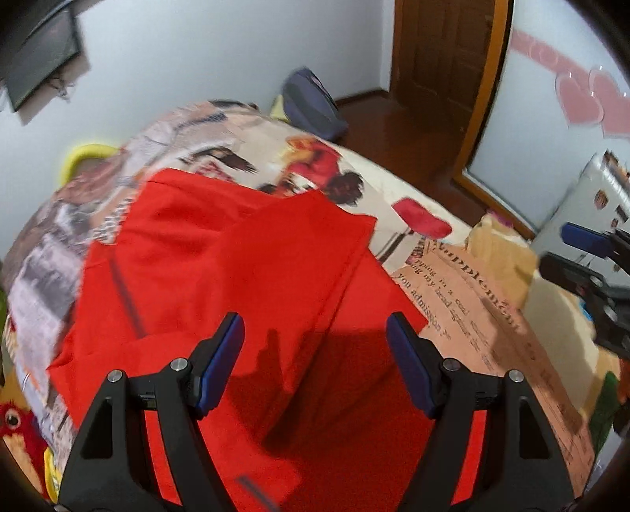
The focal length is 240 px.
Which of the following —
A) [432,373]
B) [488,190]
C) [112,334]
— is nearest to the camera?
[432,373]

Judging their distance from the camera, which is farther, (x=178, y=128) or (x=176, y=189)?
(x=178, y=128)

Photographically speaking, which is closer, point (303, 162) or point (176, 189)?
point (176, 189)

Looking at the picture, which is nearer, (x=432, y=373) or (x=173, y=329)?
(x=432, y=373)

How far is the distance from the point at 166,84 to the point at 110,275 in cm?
98.8

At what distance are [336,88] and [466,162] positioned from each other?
97.4cm

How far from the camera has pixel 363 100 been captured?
1495 millimetres

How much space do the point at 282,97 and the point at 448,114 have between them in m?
1.139

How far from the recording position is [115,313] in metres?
0.182

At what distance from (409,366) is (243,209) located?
211 mm

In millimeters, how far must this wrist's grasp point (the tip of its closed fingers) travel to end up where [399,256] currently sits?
174

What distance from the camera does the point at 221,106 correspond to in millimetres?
448

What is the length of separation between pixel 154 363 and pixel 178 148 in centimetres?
32.7

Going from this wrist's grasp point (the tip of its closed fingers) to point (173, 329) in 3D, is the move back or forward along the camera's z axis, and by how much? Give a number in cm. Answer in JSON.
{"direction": "forward", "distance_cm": 5.1}

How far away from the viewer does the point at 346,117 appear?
1362mm

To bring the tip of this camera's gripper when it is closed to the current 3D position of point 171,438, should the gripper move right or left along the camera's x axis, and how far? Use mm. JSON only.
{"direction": "left", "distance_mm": 37}

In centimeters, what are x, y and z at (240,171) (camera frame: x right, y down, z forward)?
(-10.5, -12.3, 32.7)

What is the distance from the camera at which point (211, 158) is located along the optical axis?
12.61 inches

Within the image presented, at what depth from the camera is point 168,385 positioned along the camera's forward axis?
6.0cm

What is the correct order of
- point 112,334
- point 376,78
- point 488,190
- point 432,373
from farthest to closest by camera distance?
point 376,78, point 488,190, point 112,334, point 432,373

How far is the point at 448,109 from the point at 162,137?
170.3cm

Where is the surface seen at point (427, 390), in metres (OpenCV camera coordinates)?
(0.038, 0.045, 0.064)

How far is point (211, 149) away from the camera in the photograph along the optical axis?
0.333 meters

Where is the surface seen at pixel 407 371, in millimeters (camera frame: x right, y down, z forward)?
(38, 46, 82)

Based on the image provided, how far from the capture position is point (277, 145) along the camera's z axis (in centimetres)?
37.3

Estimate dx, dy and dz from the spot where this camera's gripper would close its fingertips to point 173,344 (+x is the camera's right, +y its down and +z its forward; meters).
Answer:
(-0.118, 0.042, 0.040)

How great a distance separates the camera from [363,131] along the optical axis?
1284 millimetres
